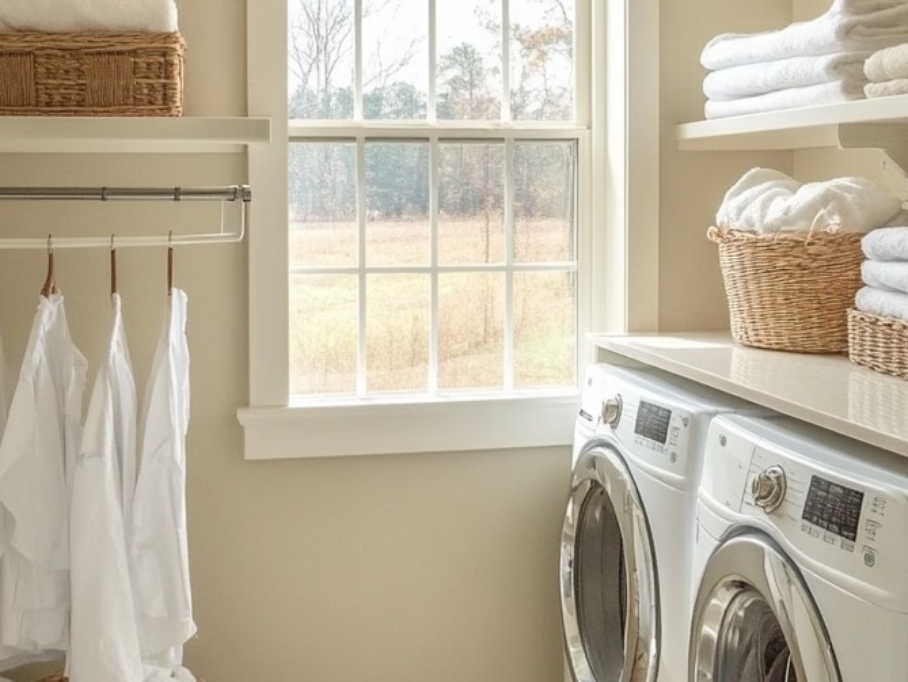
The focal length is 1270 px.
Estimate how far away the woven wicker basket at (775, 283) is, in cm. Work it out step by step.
Endpoints: (709, 239), (861, 239)
True size ≈ 30.0 cm
Size in pixels = 861 − 709 = 152 px
Distance from the camera = focal length × true size / size in pixels = 1270 × 30.0 / 152 = 250.7 cm
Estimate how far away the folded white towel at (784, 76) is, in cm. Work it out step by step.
Endpoints: (702, 85), (863, 66)
True size ≈ 31.7 cm
Size in pixels = √((863 − 702)² + (85 − 66)²) = 162 px
Distance from the camera = focal length × true size / size in pixels = 1270 × 31.7 / 162 = 248.5 cm
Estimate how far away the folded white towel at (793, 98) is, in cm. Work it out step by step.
Endpoints: (704, 113), (863, 88)
True size ≈ 31.8 cm
Size in pixels = √((863 − 704)² + (113 − 88)²) = 161 px
Distance from the camera = focal length × true size / size in pixels = 1270 × 31.8 / 161 = 250.8 cm
